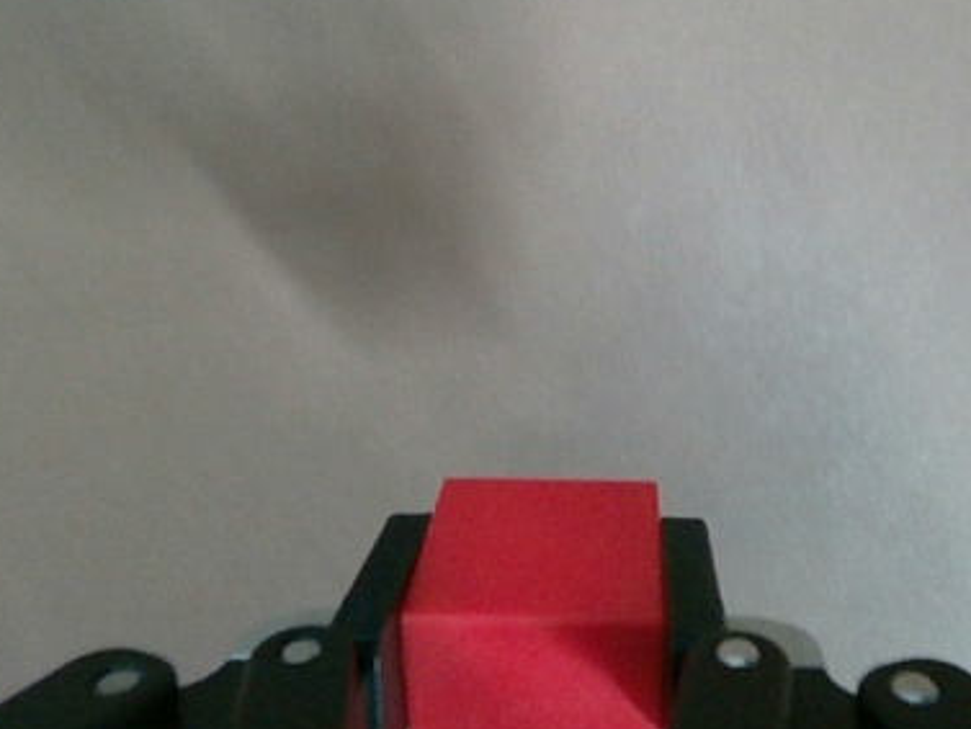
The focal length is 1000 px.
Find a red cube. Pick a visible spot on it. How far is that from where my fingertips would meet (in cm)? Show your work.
Where the fingertips would meet: pixel (545, 617), depth ≈ 16.4 cm
Red cube: pixel (534, 634), depth ≈ 12.6 cm
Forward = object depth - fingertip depth = 12.6 - 16.4 = -3.8 cm
Right of the fingertips ≈ 0.1 cm
Down from the fingertips ≈ -1.2 cm
Straight-line distance = √(forward² + right² + down²) = √((-3.8)² + 0.1² + (-1.2)²) = 4.0 cm
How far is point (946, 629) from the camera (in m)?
0.266
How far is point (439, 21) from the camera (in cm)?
20.5
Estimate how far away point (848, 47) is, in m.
0.212
